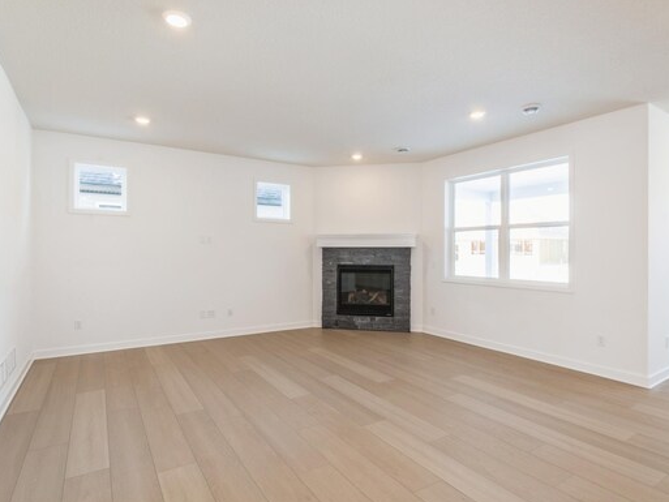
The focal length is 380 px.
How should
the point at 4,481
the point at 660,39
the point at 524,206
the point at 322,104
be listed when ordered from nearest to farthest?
the point at 4,481 → the point at 660,39 → the point at 322,104 → the point at 524,206

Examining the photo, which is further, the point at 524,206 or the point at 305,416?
the point at 524,206

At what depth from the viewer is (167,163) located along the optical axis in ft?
17.3

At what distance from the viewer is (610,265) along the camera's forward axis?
3946 millimetres

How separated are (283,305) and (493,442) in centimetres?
407

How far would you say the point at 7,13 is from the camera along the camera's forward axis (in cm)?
229

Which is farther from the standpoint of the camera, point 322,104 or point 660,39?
point 322,104

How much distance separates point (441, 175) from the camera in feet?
19.1

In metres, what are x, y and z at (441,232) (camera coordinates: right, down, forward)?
(1.61, -0.28, 5.82)

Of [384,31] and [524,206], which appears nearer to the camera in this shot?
[384,31]

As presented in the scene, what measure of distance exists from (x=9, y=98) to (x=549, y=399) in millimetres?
5340

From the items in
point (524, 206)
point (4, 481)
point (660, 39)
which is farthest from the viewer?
point (524, 206)

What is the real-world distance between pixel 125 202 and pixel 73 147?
0.86 meters

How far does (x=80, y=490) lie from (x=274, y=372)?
212 centimetres

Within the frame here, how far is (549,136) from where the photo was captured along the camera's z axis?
14.6 feet

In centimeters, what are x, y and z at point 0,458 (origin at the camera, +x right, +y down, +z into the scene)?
(-209, 129, 240)

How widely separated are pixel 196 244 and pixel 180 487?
12.5 ft

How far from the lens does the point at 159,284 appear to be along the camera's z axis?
521cm

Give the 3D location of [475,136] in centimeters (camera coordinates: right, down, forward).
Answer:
(173, -142, 474)

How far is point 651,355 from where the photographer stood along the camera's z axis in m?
3.75

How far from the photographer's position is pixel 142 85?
3.28 metres

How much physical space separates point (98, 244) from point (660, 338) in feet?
20.9

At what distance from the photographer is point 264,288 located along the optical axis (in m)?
6.03
